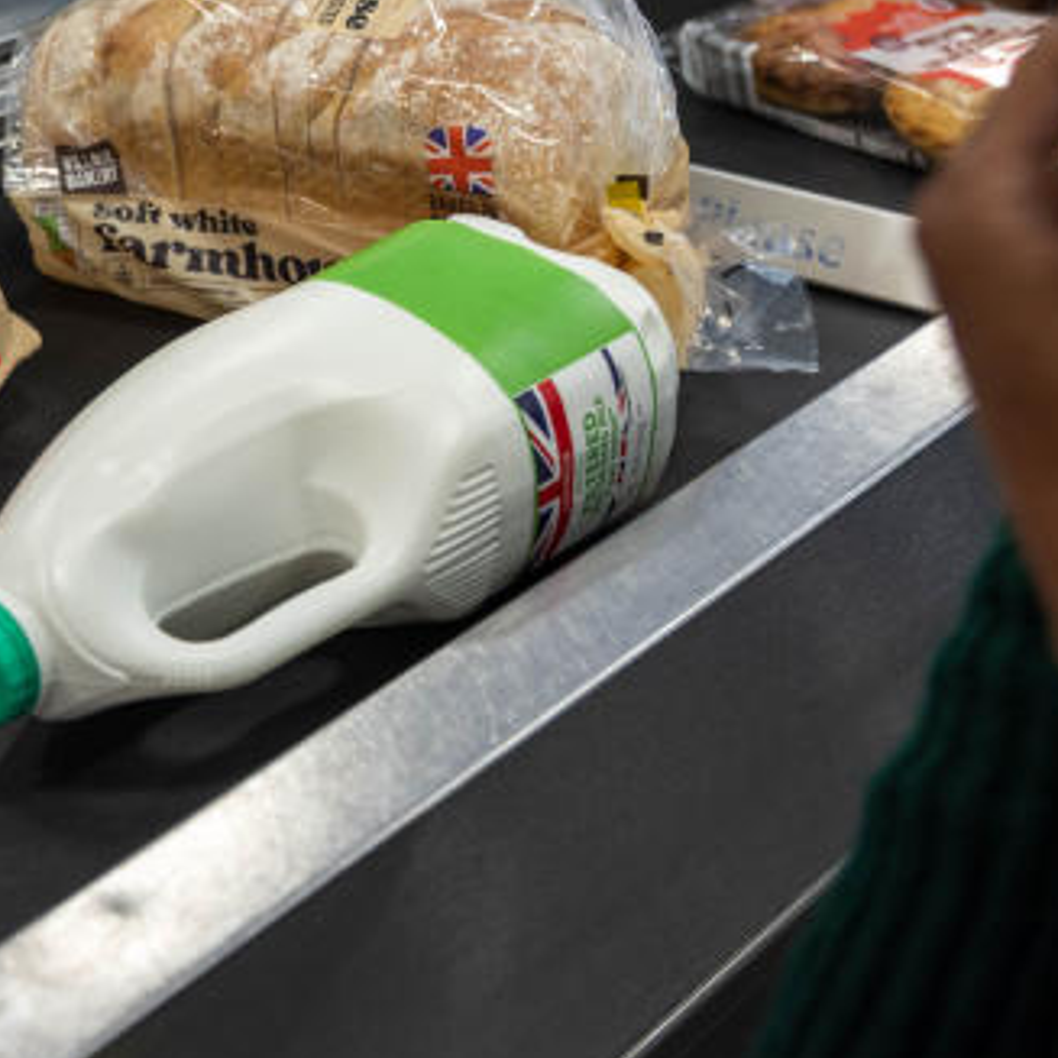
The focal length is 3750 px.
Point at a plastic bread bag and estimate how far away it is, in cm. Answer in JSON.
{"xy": [344, 121], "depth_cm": 139.4}
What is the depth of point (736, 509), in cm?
131.4
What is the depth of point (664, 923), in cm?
113.7
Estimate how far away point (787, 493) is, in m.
1.323
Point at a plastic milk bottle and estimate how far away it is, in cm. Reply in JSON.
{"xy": [318, 470], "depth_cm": 123.7}
